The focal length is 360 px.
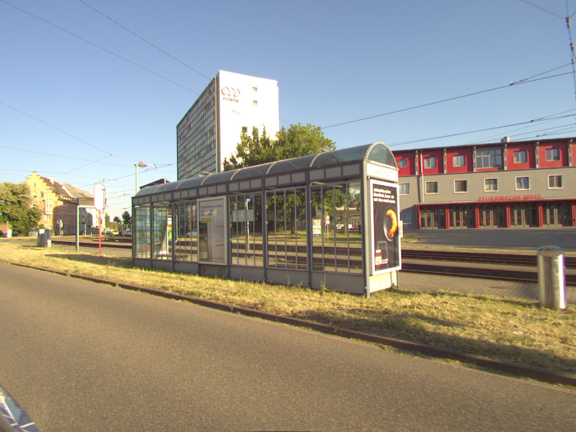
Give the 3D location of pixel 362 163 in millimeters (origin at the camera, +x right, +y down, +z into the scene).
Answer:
(1471, -1005, 7094)

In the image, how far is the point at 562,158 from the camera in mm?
50431

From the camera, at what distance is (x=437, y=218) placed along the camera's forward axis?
177 ft

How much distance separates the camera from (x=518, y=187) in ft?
168

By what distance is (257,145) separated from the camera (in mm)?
52838

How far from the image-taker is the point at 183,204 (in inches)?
532

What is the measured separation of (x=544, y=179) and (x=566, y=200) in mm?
3974

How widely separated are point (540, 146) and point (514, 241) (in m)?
25.8

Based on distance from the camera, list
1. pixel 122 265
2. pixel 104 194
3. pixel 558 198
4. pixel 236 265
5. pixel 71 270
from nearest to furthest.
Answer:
1. pixel 236 265
2. pixel 71 270
3. pixel 122 265
4. pixel 104 194
5. pixel 558 198

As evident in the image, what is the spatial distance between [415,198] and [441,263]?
143 feet

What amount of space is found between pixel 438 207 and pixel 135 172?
4749 centimetres

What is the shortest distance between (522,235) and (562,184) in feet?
65.2

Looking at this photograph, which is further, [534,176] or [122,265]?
[534,176]

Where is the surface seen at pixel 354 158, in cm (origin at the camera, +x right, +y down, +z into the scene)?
(137, -117, 749)

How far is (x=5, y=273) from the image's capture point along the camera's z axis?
1096 centimetres

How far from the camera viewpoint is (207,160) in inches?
3062

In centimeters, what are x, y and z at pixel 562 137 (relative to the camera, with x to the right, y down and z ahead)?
(3777, -1051, 4997)

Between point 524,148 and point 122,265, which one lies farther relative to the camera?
point 524,148

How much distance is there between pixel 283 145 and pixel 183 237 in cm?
4123

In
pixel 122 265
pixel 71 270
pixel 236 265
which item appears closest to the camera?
pixel 236 265

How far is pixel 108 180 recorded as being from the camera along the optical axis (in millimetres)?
29878

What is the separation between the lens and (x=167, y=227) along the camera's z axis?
11.8m

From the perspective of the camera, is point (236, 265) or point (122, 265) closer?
point (236, 265)
